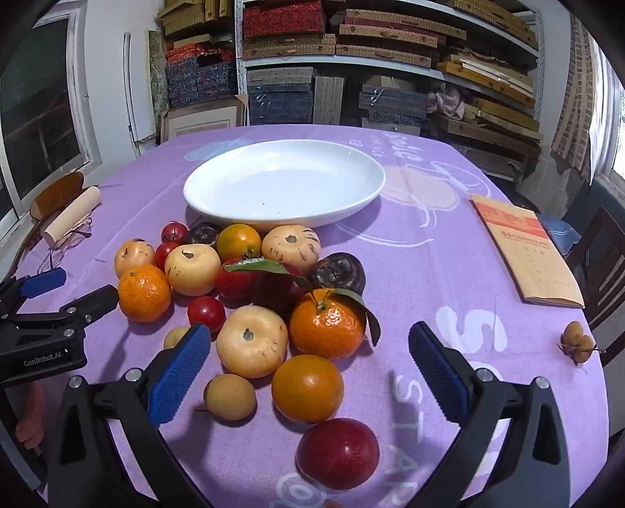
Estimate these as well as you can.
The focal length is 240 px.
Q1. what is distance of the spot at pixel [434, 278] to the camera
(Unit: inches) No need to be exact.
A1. 8 in

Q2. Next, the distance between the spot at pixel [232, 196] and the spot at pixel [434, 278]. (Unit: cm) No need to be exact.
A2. 25 cm

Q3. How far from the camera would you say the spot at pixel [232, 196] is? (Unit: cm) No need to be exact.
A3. 29 cm

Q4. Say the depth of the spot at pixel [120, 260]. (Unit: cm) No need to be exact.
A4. 17 cm

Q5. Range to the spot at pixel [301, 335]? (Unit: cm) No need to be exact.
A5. 13 cm

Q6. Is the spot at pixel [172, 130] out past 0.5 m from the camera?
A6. yep

